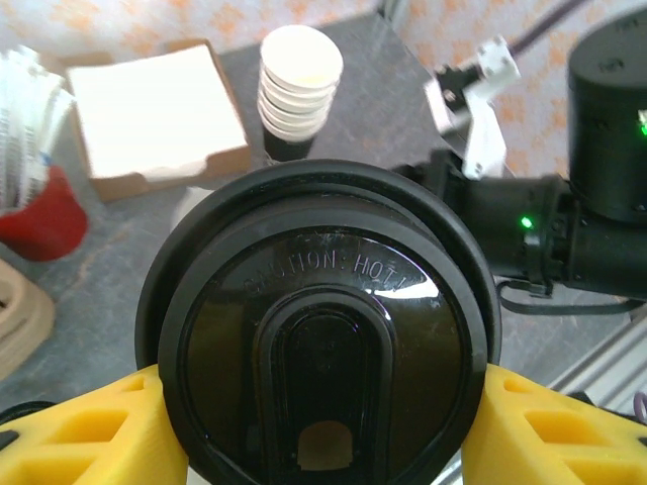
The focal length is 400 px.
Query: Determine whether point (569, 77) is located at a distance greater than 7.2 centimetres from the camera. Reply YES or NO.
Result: YES
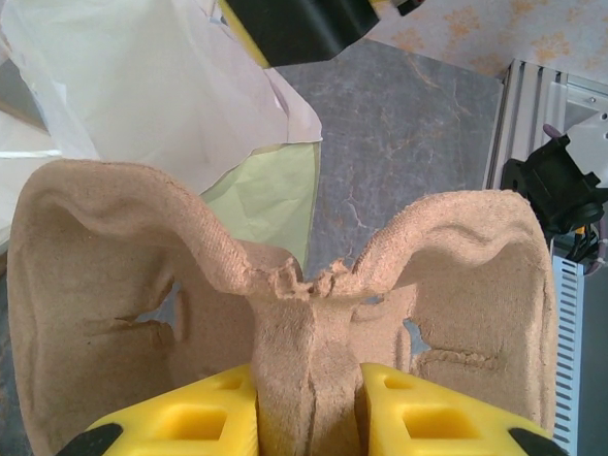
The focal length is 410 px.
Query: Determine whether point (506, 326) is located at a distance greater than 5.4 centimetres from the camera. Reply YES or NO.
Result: YES
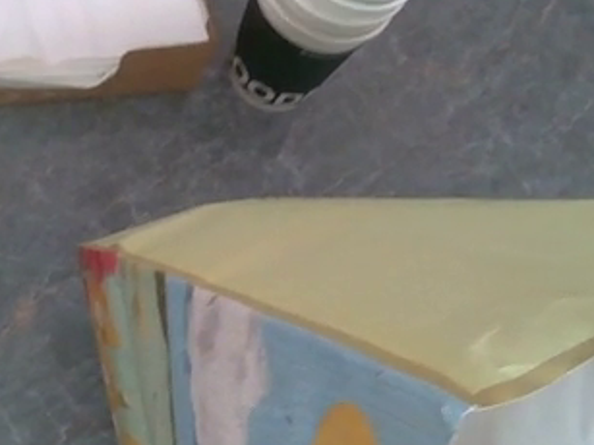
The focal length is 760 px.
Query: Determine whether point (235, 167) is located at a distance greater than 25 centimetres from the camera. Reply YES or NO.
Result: YES
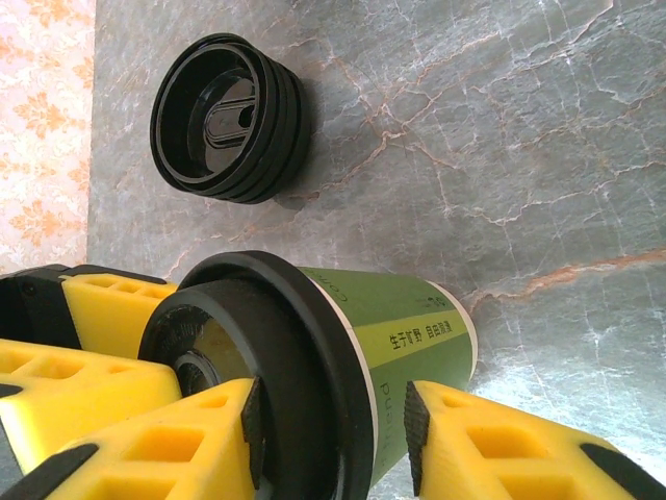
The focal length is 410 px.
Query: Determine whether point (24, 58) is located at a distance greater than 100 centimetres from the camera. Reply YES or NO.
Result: NO
